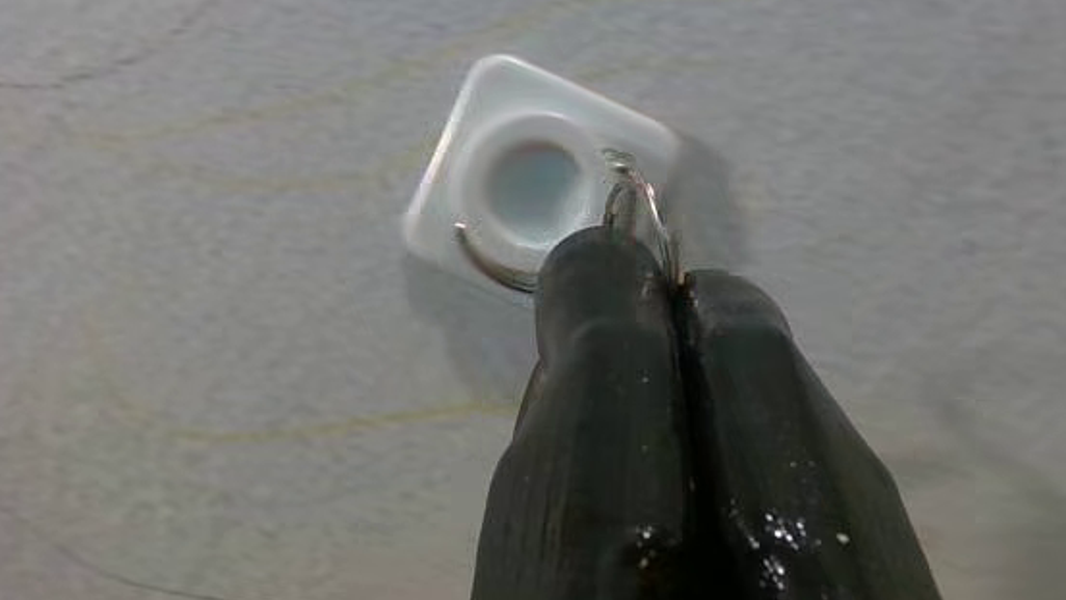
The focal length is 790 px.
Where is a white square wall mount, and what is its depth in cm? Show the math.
Position in the image: (521, 176)
Opposite edges: (496, 288), (584, 89)
Apparent size = sqrt((584 - 496)^2 + (288 - 89)^2) = 218 px
Actual size: about 4.2 cm
Depth = focal length * actual size / apparent size = 790 * 4.2 / 218 = 15.2 cm
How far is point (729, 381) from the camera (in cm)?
7.0
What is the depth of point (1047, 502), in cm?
16.2
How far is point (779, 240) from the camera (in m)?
0.154
